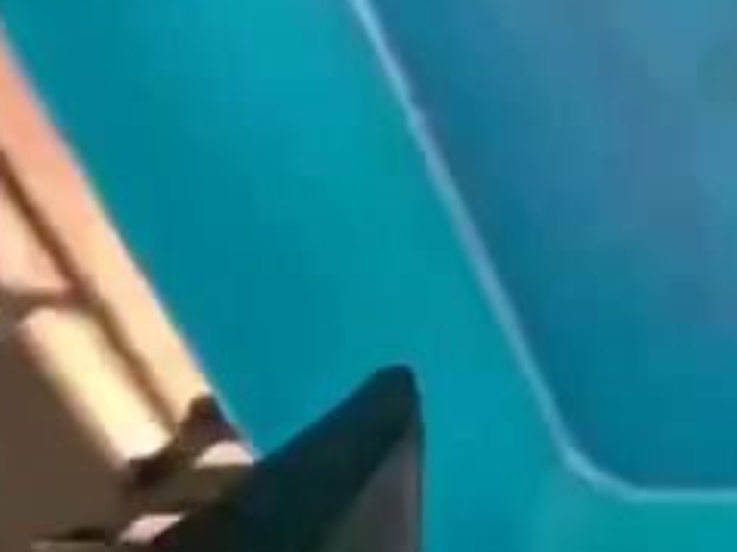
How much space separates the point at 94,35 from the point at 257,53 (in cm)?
3.0

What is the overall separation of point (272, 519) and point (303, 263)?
0.350 feet

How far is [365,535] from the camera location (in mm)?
78

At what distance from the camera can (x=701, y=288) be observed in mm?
179

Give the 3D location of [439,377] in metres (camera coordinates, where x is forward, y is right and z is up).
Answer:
(0.198, 0.015, -0.020)

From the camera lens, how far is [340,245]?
183 mm

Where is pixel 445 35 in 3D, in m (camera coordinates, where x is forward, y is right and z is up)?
(0.180, 0.014, 0.044)

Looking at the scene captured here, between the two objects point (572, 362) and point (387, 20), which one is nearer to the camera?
point (387, 20)

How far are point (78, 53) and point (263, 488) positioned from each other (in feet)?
0.301

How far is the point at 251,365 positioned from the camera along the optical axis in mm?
167

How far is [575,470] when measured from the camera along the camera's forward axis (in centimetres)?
21.8

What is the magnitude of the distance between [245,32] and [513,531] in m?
0.113

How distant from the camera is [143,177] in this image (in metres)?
0.155

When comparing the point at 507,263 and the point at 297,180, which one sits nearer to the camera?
the point at 297,180

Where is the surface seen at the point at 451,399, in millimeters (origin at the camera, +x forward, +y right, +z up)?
(201, 17, -25)

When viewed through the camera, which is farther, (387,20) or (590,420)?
(590,420)

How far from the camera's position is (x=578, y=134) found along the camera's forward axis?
0.176 m

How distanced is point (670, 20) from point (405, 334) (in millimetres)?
77

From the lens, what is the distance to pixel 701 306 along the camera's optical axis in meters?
0.181

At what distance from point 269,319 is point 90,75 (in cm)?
4.8

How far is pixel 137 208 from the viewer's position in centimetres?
15.4
